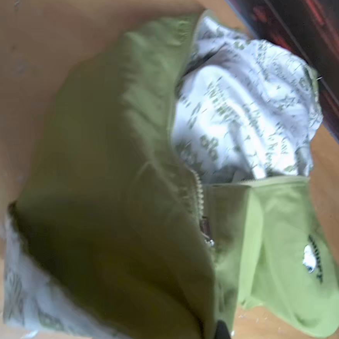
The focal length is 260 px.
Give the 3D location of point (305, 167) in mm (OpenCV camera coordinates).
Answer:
(220, -3, 391)

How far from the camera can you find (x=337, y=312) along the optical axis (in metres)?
0.32

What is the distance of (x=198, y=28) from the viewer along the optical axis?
36.0 centimetres

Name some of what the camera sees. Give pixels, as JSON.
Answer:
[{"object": "zipper", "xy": [200, 201]}]

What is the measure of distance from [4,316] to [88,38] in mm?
277

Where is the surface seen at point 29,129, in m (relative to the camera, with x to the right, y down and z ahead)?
(-0.133, -0.035, 0.276)

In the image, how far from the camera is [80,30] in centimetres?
31.8

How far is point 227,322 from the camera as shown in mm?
267

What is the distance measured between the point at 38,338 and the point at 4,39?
0.872 feet

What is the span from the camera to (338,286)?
321mm

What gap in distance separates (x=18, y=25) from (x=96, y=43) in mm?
75

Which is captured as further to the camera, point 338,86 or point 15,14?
point 338,86

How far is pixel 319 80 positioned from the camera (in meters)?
0.54

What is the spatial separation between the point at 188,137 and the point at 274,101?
0.20 meters

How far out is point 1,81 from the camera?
0.890 feet

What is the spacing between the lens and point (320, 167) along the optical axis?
56.6cm

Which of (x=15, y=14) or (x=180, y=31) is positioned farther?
(x=180, y=31)

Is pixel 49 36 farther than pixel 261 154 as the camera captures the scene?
No
